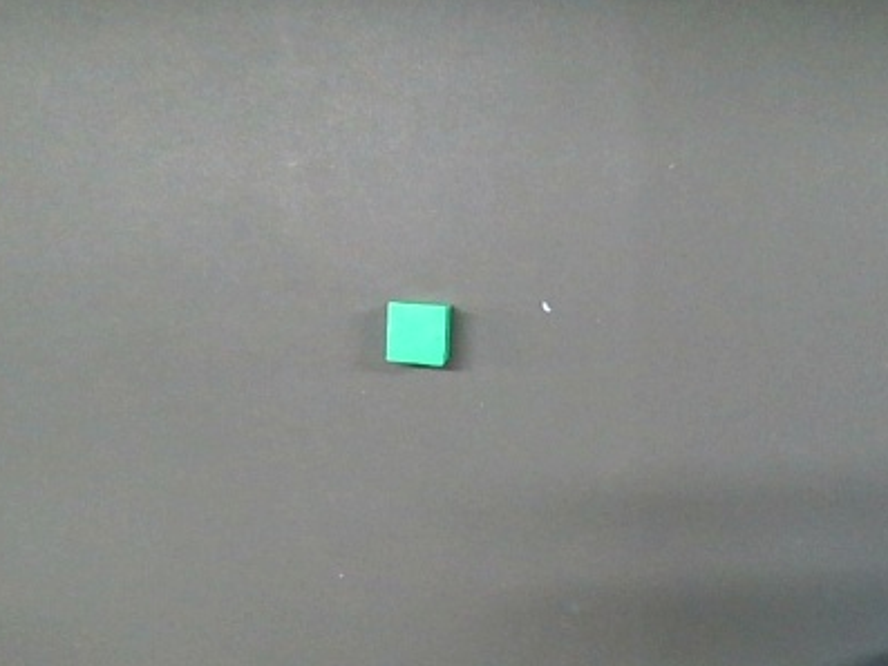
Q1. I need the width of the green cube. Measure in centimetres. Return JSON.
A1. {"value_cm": 4.1}

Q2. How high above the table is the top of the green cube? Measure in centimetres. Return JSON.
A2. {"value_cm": 2.3}

